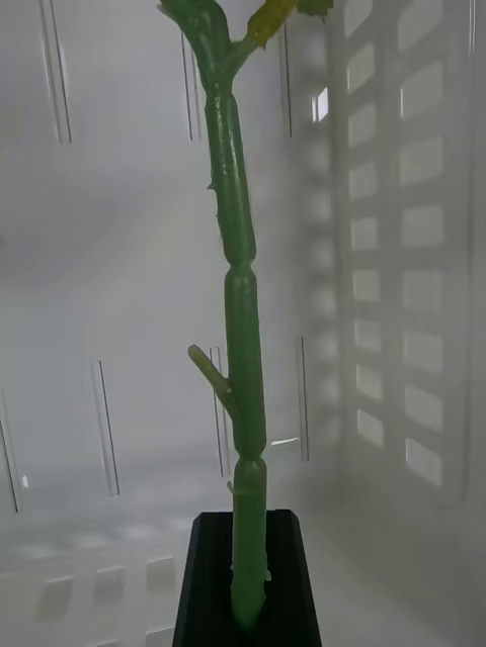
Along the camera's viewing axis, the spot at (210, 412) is twenty-one centimetres out.
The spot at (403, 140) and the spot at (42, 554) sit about twenty-six centimetres from each other.
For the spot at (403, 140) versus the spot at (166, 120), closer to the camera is the spot at (403, 140).
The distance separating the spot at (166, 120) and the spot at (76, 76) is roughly four centimetres.
